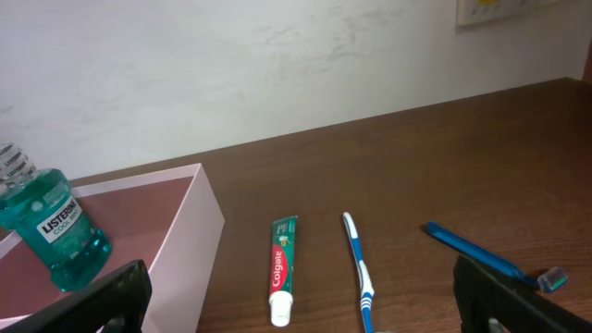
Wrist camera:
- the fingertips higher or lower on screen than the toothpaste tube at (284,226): lower
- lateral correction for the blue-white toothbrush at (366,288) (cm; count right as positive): 6.4
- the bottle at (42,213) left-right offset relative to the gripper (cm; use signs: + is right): -26.3
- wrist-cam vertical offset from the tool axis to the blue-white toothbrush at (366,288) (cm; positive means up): -13.6
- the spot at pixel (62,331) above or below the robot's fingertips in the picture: below
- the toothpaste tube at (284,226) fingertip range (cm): 26.7
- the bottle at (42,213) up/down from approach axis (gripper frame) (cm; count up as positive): -10.2
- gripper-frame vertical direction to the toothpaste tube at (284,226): down
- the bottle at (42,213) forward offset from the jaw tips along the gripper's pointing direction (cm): 18.7
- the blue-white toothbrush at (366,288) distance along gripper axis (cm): 12.3
